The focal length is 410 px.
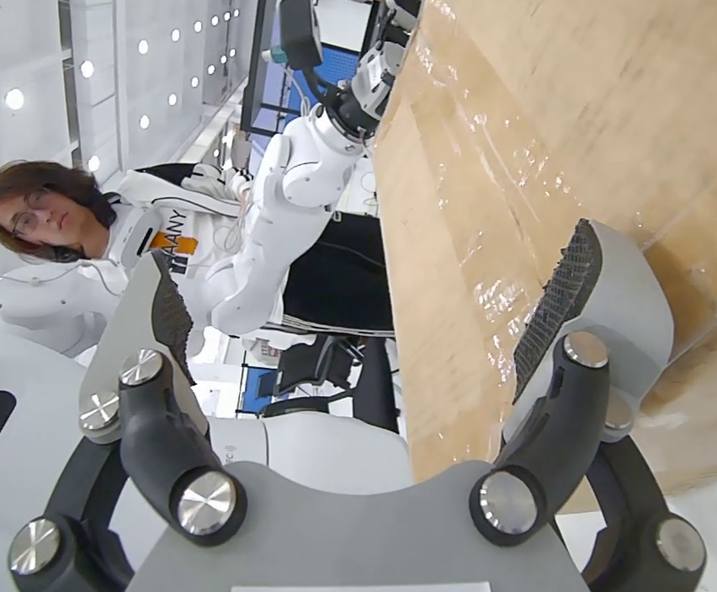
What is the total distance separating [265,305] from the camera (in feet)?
2.333

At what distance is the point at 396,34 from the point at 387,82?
0.192 ft

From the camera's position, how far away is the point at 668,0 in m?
0.085

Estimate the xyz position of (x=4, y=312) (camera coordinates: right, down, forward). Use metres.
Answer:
(-0.458, 0.022, 0.543)

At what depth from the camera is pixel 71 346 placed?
610 mm

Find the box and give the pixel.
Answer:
(628, 92)

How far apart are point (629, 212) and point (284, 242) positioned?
0.525 m

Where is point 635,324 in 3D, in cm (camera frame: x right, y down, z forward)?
(5.5, 0.7, 7.8)

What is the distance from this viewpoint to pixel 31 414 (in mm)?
412

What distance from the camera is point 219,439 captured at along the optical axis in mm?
497

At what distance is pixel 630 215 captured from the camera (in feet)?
0.344

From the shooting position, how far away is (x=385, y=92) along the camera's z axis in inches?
14.26

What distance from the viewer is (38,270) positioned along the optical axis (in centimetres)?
58.5
